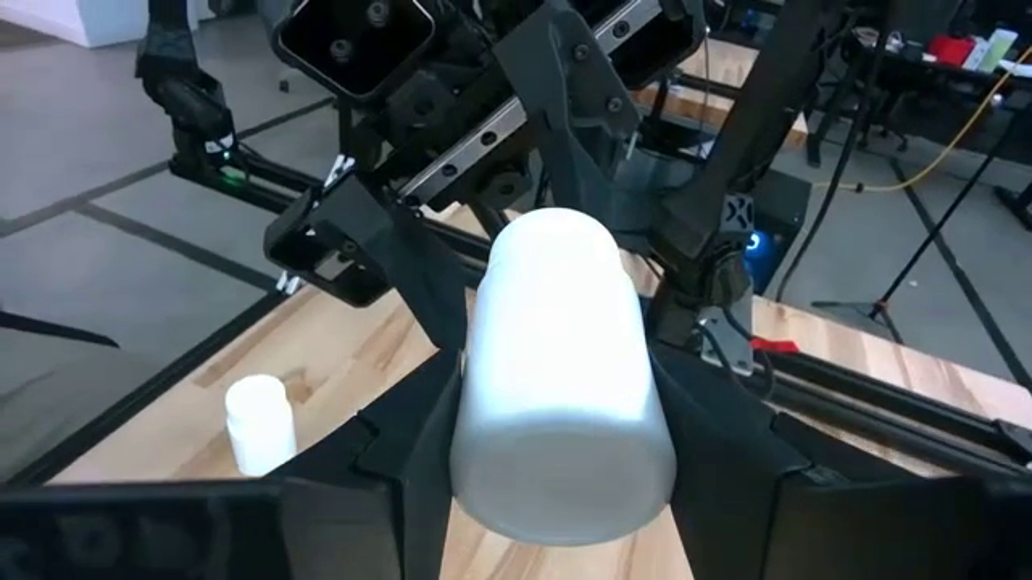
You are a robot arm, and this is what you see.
how wide would u say the bottle at [565, 461] is
~3.4 cm

Measure the bottle at [565, 461] for me, longest side.
~7.0 cm

